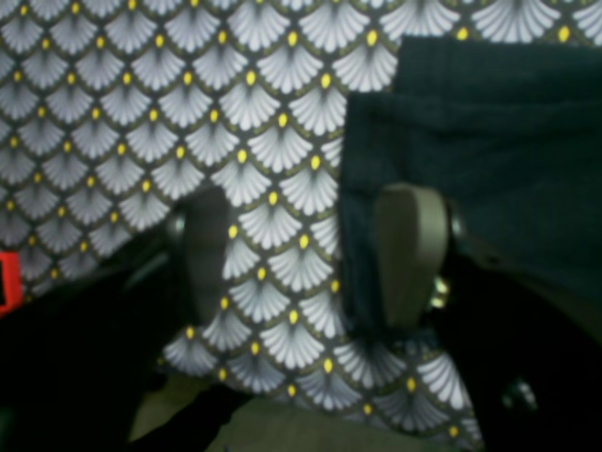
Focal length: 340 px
<question>Estimate the camera's range to pixel (310, 397). Report lengths in centimetres. Round it. Format: JSON</question>
<answer>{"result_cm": 18}</answer>
<question>Looking at this photo, what's the depth of pixel (232, 301) (centimetres)? Round it. Format: JSON</question>
<answer>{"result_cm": 18}</answer>
<question>From the camera's point of view, is pixel (480, 21) or pixel (231, 79) farther away? Format: JSON</question>
<answer>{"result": "pixel (231, 79)"}</answer>
